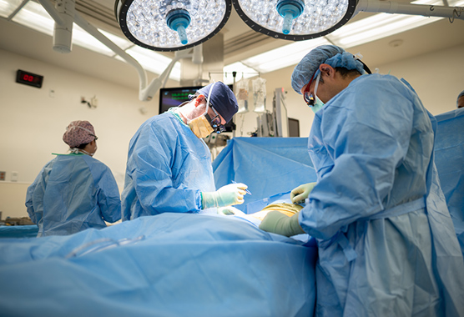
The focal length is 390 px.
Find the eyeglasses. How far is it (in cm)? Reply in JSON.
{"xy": [309, 95], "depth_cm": 158.7}
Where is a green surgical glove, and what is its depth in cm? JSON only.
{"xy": [224, 196], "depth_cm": 178.2}
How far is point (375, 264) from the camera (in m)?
1.16
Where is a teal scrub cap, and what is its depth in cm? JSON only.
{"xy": [321, 58], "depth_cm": 155.4}
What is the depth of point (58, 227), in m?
2.28
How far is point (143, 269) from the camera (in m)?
1.02
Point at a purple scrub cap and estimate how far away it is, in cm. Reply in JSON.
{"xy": [78, 133], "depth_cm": 259.8}
